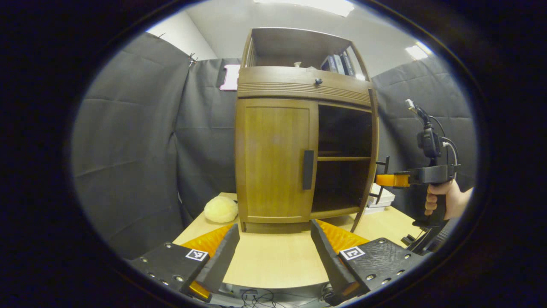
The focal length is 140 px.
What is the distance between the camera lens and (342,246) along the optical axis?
0.255 feet

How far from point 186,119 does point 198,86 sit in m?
0.29

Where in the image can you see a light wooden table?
[274, 260]

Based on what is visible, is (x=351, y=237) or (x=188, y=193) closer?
(x=351, y=237)

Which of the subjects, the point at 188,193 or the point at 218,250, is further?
the point at 188,193

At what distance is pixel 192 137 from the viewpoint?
2.636 ft

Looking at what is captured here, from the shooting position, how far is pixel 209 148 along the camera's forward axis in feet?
2.71

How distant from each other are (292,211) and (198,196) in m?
0.79

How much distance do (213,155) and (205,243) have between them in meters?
0.82

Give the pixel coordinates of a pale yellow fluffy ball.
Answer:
(221, 210)

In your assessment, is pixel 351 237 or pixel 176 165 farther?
pixel 176 165

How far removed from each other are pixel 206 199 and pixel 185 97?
2.808 feet

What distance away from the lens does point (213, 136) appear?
819 millimetres

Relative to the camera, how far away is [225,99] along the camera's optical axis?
79.7 centimetres

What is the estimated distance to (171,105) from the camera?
71.3cm

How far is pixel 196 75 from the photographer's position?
0.74 meters

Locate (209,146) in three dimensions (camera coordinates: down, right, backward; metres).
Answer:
(-0.070, -0.408, -0.824)

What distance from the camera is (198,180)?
2.774ft

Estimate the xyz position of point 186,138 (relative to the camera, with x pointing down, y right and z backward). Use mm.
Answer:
(-133, -582, -799)

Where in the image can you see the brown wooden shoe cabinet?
(274, 163)
